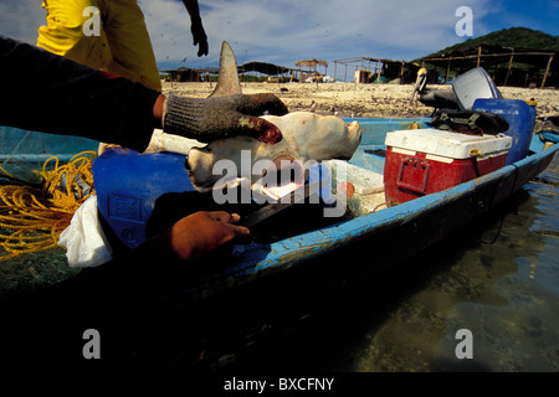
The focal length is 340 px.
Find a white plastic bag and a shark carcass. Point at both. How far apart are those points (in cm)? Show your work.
White plastic bag: at (86, 237), depth ≈ 91.2 cm
Shark carcass: at (286, 151), depth ≈ 72.9 cm
Difference across the image ≈ 57.2 cm
Depth difference = 91.2 − 72.9 = 18.3 cm
Straight-line distance = √(difference across the image² + depth difference²) = √(57.2² + 18.3²) = 60.1 cm
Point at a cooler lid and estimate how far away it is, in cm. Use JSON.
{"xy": [447, 143], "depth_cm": 133.8}
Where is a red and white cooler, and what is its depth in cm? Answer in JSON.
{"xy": [437, 160], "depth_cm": 139.7}
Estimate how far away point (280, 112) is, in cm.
70.2
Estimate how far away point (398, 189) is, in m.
1.56
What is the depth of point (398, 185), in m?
1.54
